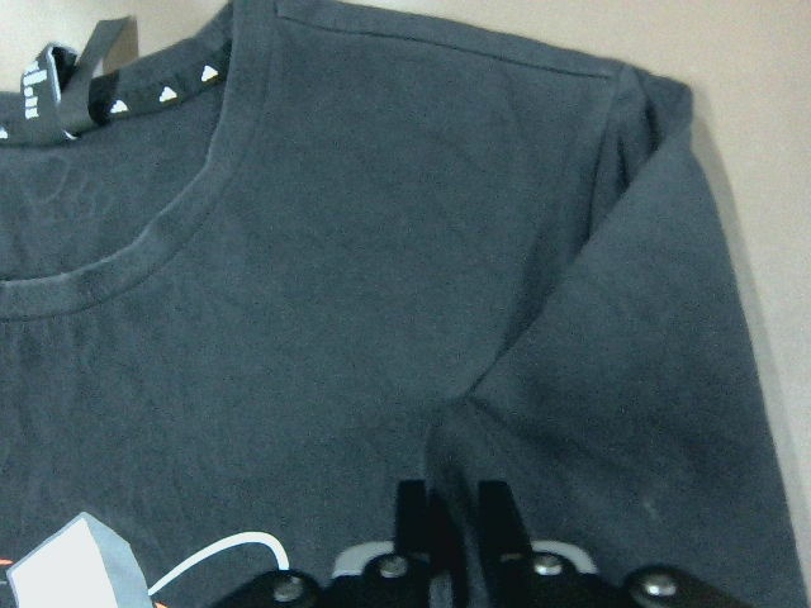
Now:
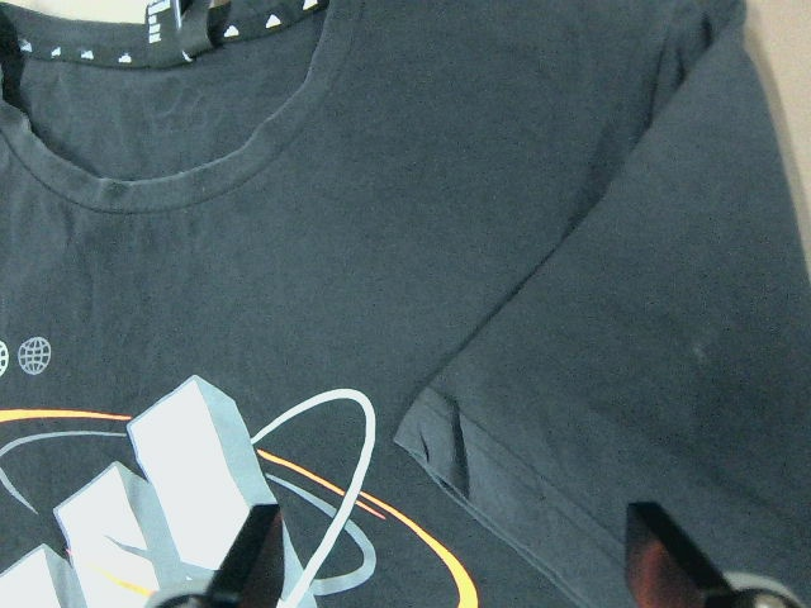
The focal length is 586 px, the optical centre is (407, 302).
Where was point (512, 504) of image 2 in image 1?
out of view
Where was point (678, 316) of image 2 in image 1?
[623, 461]
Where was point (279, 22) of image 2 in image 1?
[175, 95]
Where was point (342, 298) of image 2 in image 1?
[250, 424]
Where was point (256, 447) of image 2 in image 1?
[154, 600]
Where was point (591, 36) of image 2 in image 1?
[525, 122]
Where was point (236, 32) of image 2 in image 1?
[124, 107]
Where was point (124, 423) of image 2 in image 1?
[4, 569]
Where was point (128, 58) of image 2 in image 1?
[5, 134]
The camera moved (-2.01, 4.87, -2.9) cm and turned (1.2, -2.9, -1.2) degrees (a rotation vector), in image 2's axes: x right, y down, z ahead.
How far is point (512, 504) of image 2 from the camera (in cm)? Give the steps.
Same point in image 1: out of view, so can't triangulate
Depth by eye ≈ 21.0 cm
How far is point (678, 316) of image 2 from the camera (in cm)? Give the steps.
Same point in image 1: (623, 461)
Lens distortion: small
Without the rotation = (623, 461) rotated by (-1.2, 2.9, 1.2) degrees = (655, 483)
Shift in y = 483 - 316 = 167 px
Pixels from centre = 483 - 302 = 181 px
Depth = (focal length × move down - pixels from centre × move ahead) / shift = (586 × 4.87 - 181 × (-2.9)) / 167 = (2853.82 - (-524.9)) / 167 = 3378.72 / 167 = 20.2 cm
